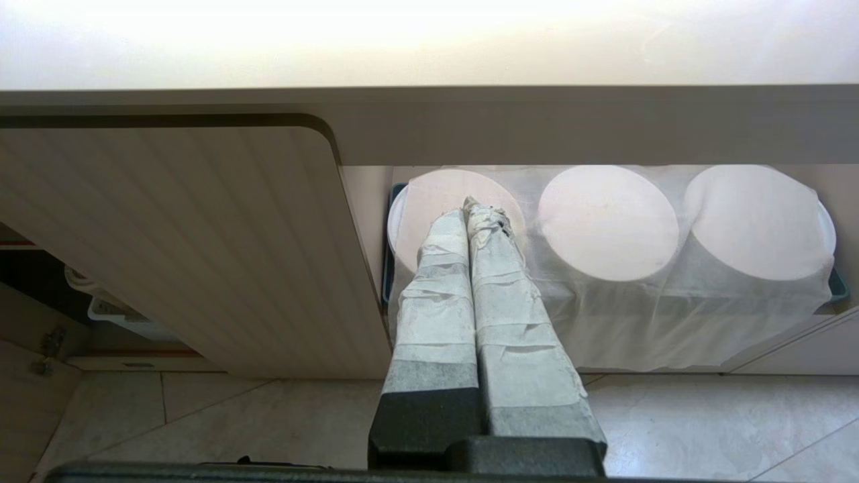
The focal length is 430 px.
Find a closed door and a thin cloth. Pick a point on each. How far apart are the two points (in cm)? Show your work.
Closed door: pixel (201, 247), depth ≈ 52.0 cm
Thin cloth: pixel (607, 222), depth ≈ 75.5 cm
Gap across the image ≈ 59.2 cm
Depth gap = 75.5 - 52.0 = 23.5 cm
Total distance = sqrt(gap across the image^2 + depth gap^2) = sqrt(59.2^2 + 23.5^2) = 63.7 cm
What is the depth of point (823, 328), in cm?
84.7
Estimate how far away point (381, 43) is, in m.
0.348
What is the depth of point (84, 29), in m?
0.366
